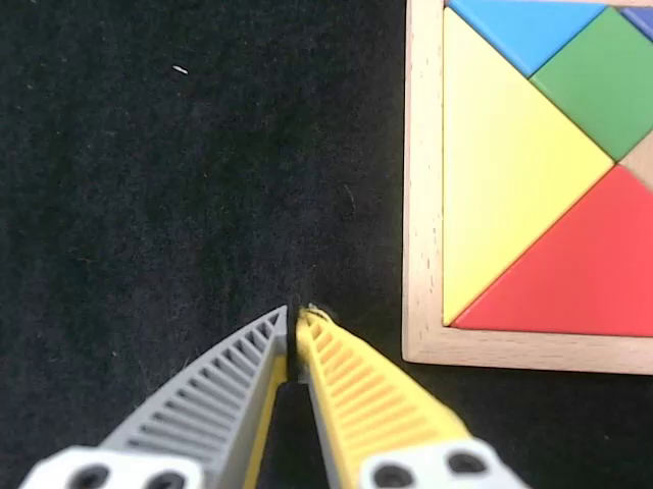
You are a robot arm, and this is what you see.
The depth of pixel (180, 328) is 0.14 m.
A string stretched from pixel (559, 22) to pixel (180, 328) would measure 0.14 m.
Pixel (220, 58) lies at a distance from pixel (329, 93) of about 0.04 m.
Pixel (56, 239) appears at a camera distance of 0.14 m.
